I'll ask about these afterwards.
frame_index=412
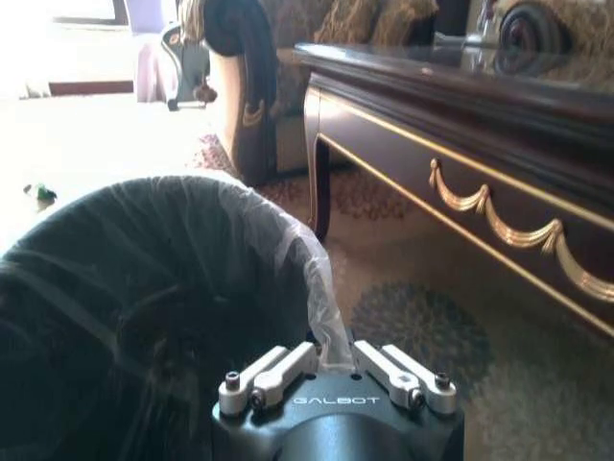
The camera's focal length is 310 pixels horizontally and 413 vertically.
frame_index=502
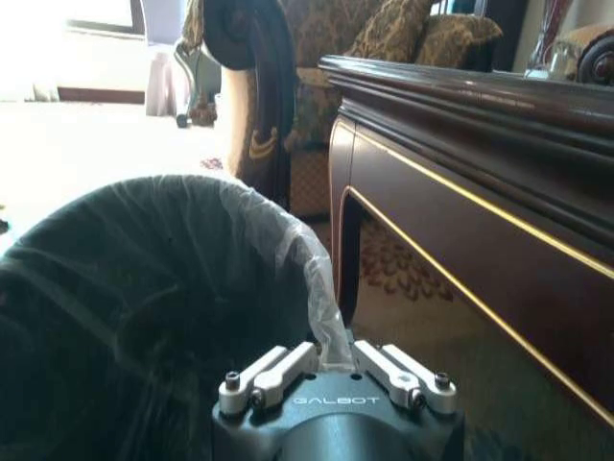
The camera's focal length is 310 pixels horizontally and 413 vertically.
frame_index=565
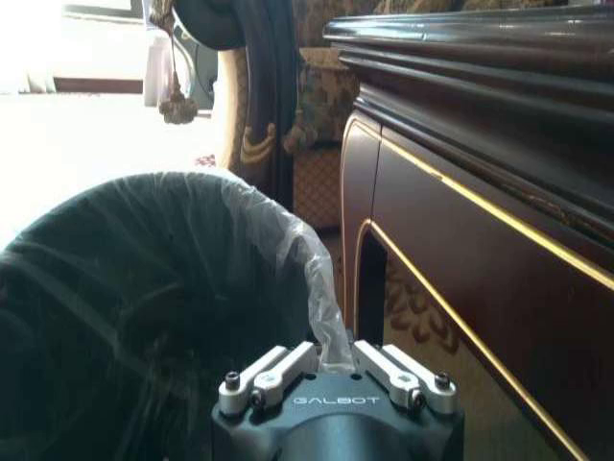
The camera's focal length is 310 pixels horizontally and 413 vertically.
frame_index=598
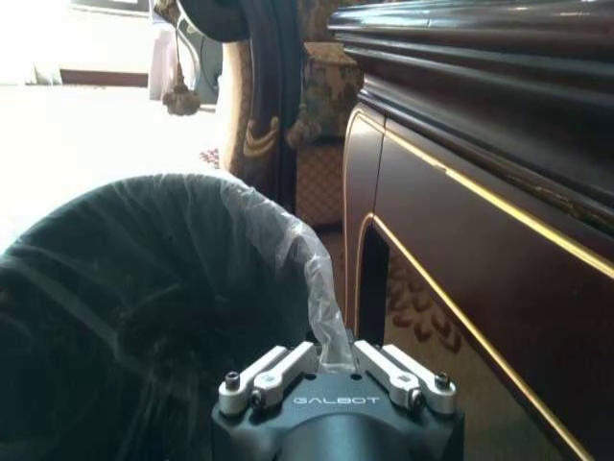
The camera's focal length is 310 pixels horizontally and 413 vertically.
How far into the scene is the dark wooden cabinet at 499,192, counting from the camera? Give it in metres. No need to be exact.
0.26

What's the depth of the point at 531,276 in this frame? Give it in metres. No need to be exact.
0.24

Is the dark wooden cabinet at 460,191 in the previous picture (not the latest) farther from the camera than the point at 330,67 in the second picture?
no

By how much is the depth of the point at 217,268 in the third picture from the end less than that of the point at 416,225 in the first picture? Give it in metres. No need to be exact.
1.04

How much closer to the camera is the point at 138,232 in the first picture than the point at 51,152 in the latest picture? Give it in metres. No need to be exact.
1.24

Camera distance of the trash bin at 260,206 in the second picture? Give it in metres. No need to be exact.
0.21

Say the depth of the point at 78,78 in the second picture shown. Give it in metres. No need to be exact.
2.88

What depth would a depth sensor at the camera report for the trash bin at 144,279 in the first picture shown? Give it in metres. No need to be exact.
0.24

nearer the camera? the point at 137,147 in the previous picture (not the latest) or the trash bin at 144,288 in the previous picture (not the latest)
trash bin at 144,288 in the previous picture (not the latest)

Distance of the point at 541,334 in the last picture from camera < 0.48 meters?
yes

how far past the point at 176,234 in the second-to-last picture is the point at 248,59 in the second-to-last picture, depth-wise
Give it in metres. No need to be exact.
0.57

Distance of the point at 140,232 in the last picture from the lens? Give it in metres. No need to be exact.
0.23

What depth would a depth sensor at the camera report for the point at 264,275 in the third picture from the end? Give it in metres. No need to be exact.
0.23

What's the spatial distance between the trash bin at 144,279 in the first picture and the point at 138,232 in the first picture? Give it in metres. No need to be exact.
0.03

